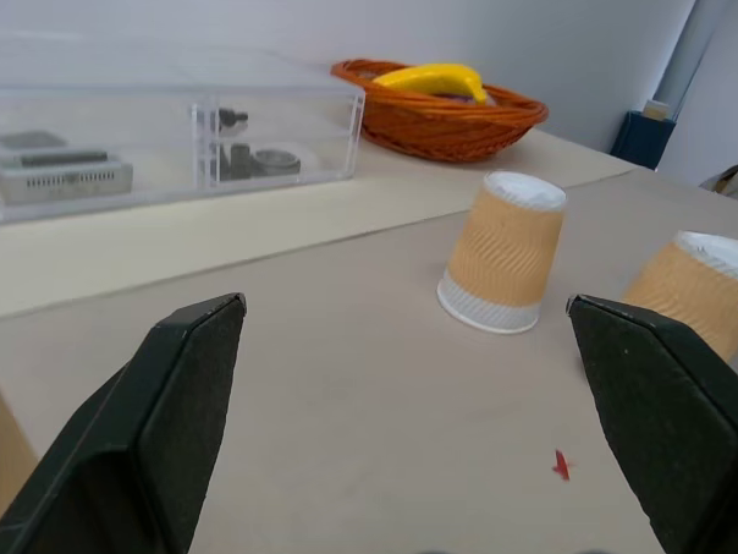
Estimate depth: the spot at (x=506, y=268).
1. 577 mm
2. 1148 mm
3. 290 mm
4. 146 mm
3
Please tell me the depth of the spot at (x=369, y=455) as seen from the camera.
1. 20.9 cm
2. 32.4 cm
1
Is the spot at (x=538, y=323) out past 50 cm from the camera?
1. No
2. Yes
1
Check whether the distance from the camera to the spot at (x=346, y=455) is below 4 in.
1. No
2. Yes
1
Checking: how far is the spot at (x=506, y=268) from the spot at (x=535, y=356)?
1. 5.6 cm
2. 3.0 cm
1
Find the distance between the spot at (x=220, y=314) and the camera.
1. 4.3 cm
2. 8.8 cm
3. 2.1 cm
2
